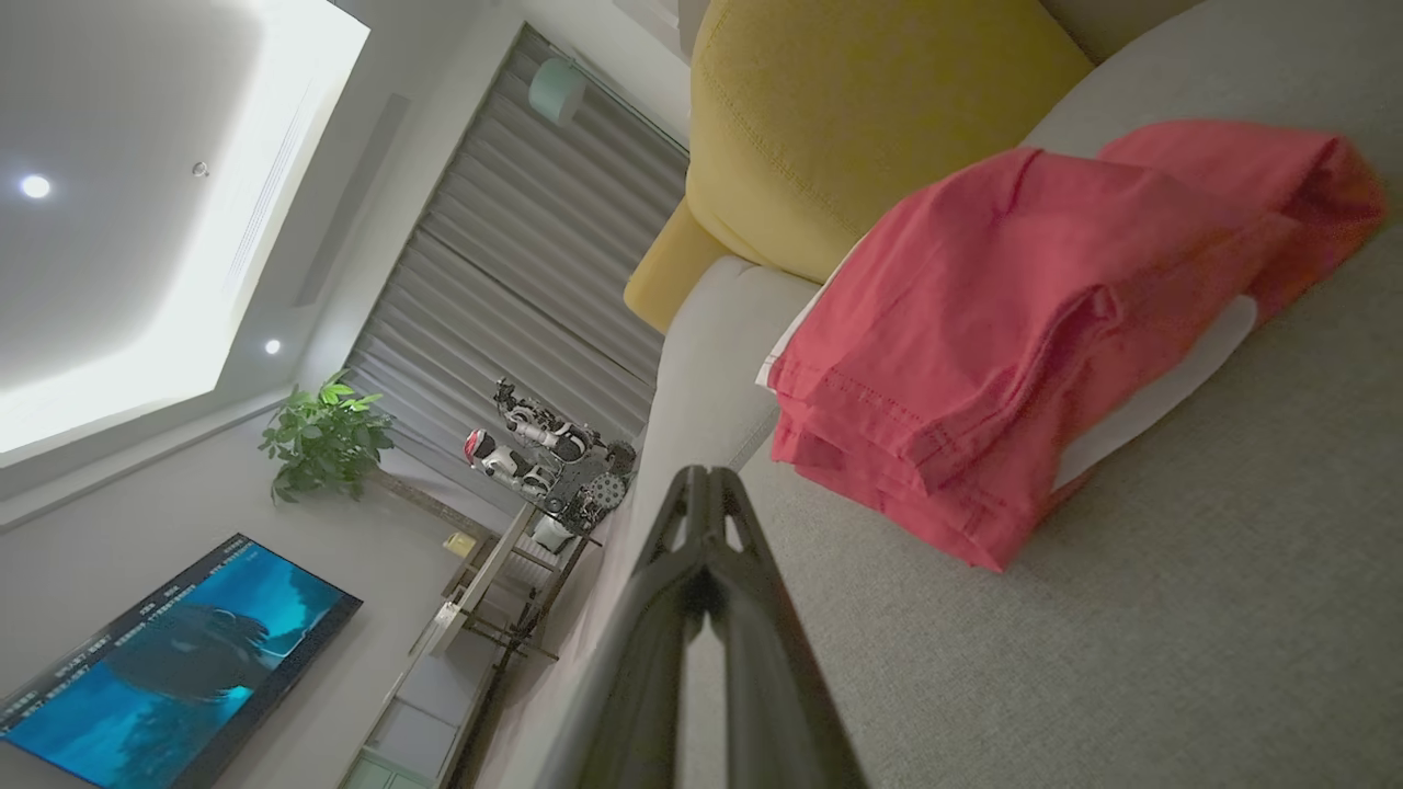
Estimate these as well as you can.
If I push the television from its left side, will it move toward the centre or away from the centre of the photo?
A. toward the centre
B. away from the centre
Answer:
A
If the television gets picked up only if it is not closer to the camera than the plant, does the television get picked up?
A. yes
B. no
Answer:
B
Suppose the lens faces north horizontally: is the plant more to the west or east of the image centre?
A. east
B. west
Answer:
B
Scanning this photo from bottom to top, which of the plant or the television do you reach last?
A. the plant
B. the television
Answer:
A
